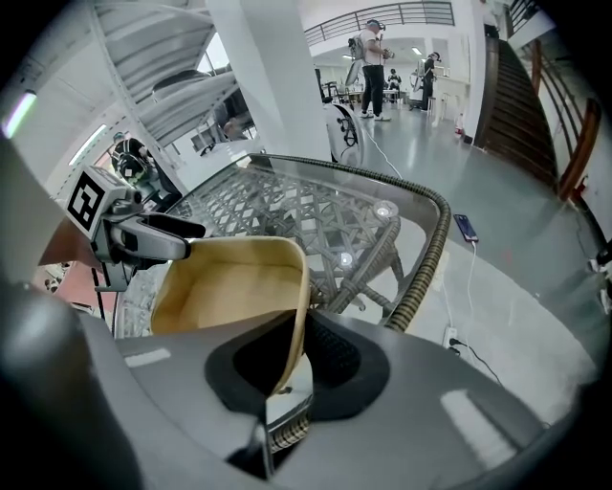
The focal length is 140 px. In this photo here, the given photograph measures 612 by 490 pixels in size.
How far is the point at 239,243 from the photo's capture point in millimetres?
135

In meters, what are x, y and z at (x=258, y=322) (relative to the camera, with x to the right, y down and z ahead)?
(-0.026, 0.047, 0.077)

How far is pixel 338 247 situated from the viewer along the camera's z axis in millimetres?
165

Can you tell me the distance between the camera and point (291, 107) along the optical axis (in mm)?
434

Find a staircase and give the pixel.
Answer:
[531,95]

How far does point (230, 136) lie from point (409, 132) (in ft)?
6.920

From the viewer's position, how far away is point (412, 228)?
14.7 centimetres

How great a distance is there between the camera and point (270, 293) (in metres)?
0.137

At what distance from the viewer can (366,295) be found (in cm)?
12.4

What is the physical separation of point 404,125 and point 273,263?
8.012ft

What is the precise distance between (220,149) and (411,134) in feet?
6.521

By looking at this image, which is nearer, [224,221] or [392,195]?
[392,195]

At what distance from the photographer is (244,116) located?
1377mm

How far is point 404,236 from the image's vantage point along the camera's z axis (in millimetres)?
146

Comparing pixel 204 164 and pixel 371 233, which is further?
pixel 204 164

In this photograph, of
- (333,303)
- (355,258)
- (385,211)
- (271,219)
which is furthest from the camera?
(271,219)

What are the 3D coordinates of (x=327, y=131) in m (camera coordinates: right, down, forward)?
(0.120, -0.544, 0.613)

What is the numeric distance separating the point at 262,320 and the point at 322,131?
2.549ft

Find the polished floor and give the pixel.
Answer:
(449, 163)
